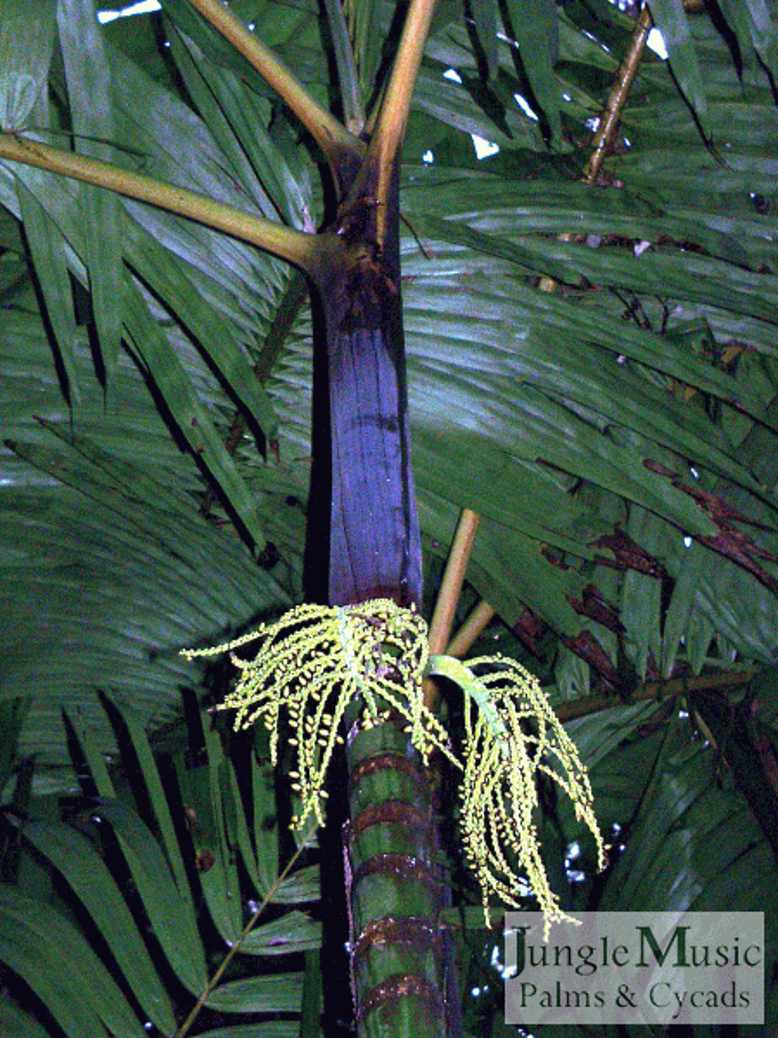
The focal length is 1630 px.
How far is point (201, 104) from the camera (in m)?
2.565
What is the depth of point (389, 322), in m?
1.876
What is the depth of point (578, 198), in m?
2.566
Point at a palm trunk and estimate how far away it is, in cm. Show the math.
Pixel: (357, 578)
Edge pixels: (363, 198), (398, 1035)
Apparent size = √((398 - 363)² + (1035 - 198)²) = 838 px
Physical size ≈ 88.0 cm
Distance = focal length × physical size / apparent size = 1630 × 88.0 / 838 = 171.2 cm
